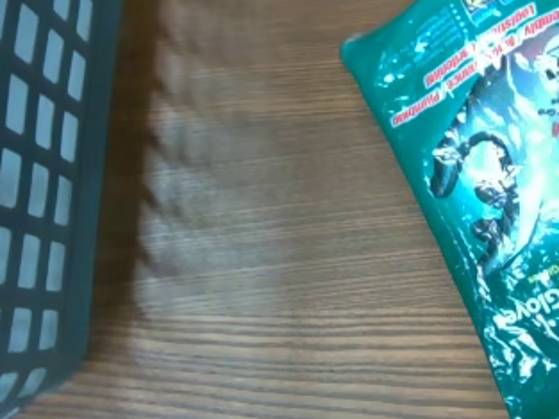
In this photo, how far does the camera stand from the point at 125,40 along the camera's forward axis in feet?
1.38

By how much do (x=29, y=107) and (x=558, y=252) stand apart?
0.27 m

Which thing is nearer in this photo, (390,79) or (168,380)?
(390,79)

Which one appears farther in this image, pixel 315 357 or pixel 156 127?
pixel 156 127

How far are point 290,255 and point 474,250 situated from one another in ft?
0.36

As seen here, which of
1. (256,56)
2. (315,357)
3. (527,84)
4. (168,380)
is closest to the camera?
(527,84)

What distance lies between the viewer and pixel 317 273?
34.3 cm

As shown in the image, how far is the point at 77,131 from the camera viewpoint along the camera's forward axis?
1.177 feet

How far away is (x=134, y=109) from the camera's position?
0.41 metres

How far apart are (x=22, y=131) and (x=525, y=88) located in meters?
0.25

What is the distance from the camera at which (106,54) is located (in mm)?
393

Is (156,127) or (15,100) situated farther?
(156,127)

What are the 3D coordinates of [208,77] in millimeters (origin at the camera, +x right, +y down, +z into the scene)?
(-43, -84, 395)

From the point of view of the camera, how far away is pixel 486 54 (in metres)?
0.30

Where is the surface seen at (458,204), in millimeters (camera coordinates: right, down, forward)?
(96, -3, 302)

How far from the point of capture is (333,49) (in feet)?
1.22

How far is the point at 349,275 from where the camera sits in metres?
0.34

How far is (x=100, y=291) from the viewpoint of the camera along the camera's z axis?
1.263 feet

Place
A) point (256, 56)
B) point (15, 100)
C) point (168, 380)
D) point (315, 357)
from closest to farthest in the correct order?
point (15, 100) → point (315, 357) → point (168, 380) → point (256, 56)

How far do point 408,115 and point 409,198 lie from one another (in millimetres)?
48

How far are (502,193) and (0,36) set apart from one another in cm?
24.9

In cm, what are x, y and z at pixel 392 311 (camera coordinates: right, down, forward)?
(6.4, 5.8, 32.4)

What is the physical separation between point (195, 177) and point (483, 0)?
0.20m
